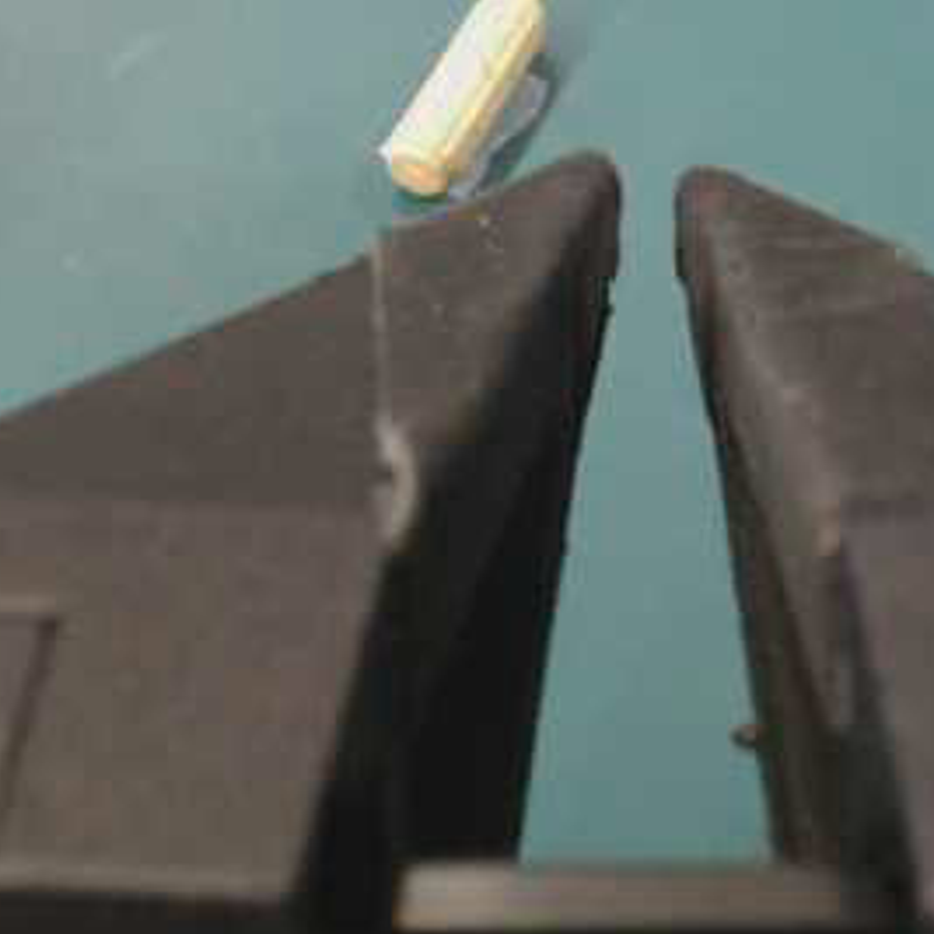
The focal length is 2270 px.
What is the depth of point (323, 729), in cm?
8.1
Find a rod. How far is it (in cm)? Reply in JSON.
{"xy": [467, 89], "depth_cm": 23.0}
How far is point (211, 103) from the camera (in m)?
0.231
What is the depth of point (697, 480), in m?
0.217
